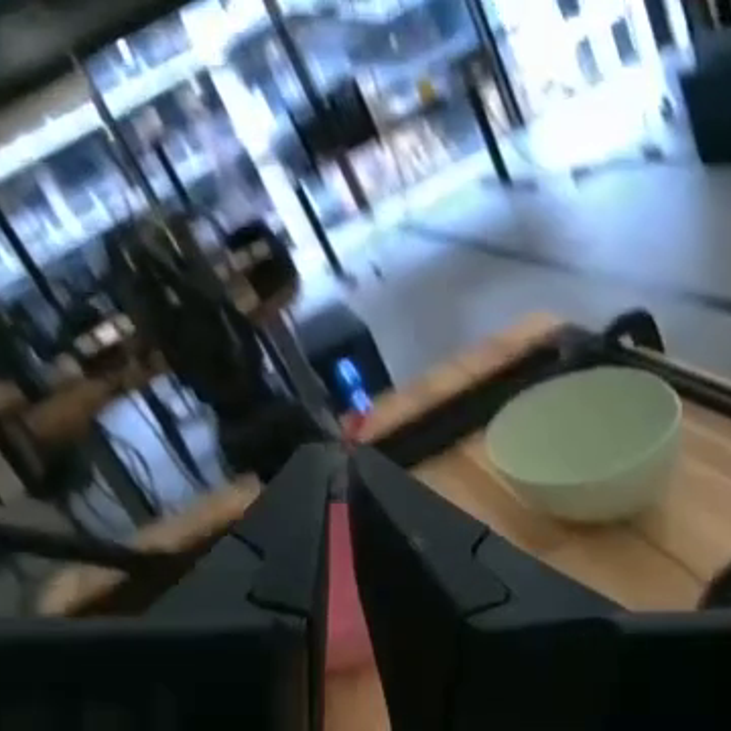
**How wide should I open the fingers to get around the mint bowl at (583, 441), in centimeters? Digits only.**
14.5

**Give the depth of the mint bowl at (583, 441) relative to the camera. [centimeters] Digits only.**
57.5

